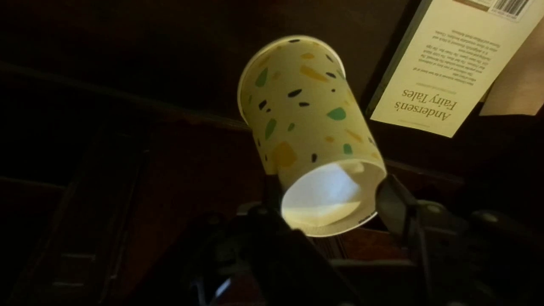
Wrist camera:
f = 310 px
[request] What's the range from the camera to the cup at (301,114)?
[reply] The estimated depth of the cup at (301,114) from the camera is 165 mm.
[request] Okay, and how long is the cup at (301,114)?
[reply] End to end, the cup at (301,114) spans about 129 mm.
[request] Would a ruler show the cup at (301,114) as wider than 25 mm?
[reply] yes
